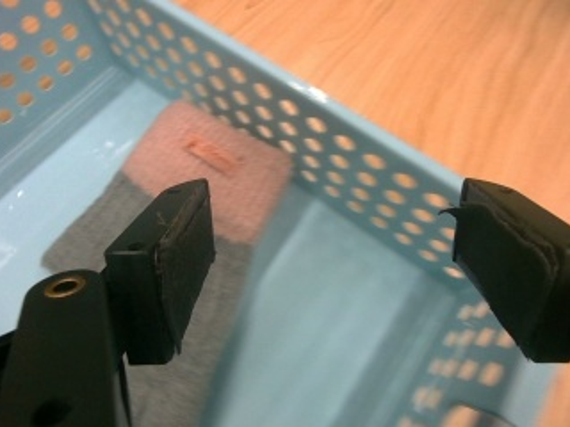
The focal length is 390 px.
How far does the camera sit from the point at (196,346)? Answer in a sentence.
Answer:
The point at (196,346) lies at roughly 18.4cm from the camera.
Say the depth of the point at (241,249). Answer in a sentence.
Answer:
Measured from the camera, the point at (241,249) is 19.6cm away.
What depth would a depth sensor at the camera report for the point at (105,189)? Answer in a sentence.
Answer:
The image puts the point at (105,189) at a depth of 21.5cm.
